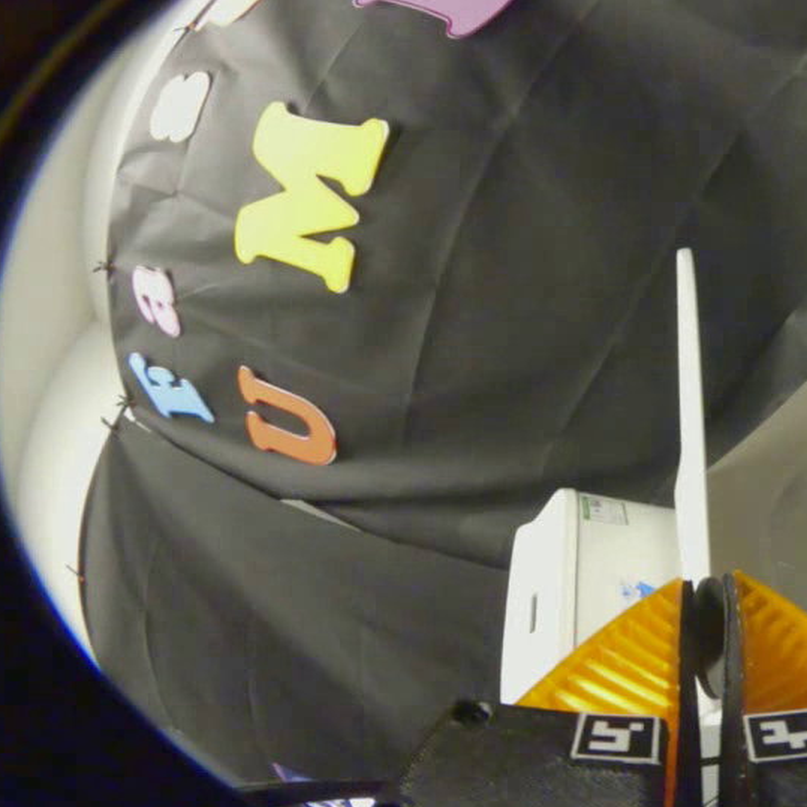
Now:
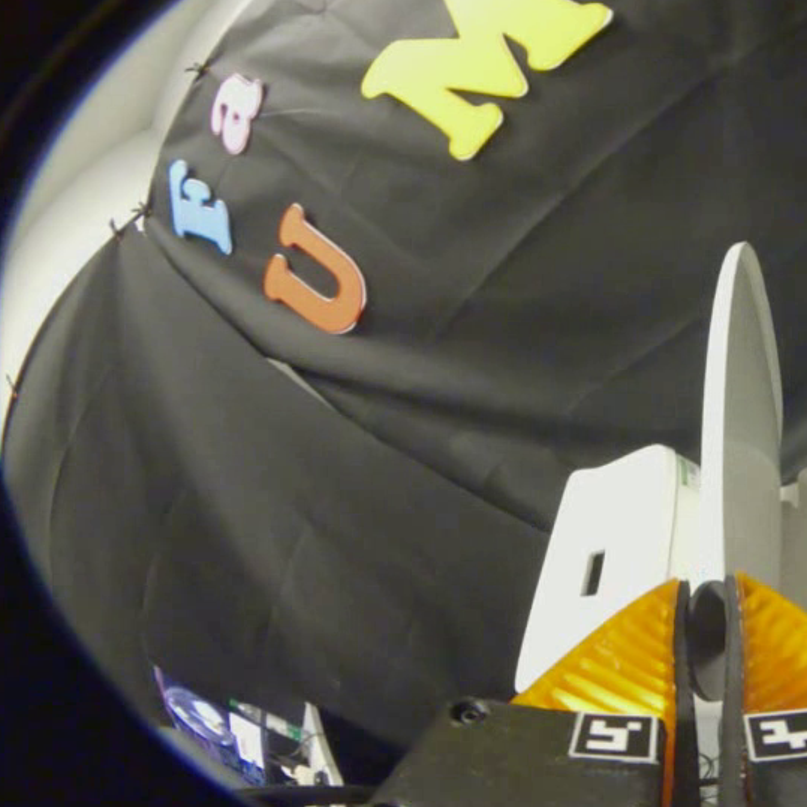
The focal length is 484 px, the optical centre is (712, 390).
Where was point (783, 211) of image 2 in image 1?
[634, 231]
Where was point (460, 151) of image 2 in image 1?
[337, 286]
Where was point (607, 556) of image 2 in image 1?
[539, 597]
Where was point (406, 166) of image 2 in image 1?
[308, 310]
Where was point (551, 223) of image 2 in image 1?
[440, 316]
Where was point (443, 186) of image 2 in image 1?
[343, 317]
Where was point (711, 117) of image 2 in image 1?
[520, 174]
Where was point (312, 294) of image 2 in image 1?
[291, 437]
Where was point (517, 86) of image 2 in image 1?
[349, 215]
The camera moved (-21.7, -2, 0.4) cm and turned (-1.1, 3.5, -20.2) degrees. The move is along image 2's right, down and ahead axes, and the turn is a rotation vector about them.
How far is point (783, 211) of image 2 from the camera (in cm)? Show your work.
Same point in image 1: (634, 231)
Lens distortion: too large to triangulate
Estimated depth ≈ 87.4 cm
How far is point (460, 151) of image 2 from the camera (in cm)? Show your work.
Same point in image 1: (337, 286)
Lens distortion: too large to triangulate
Estimated depth ≈ 71.7 cm
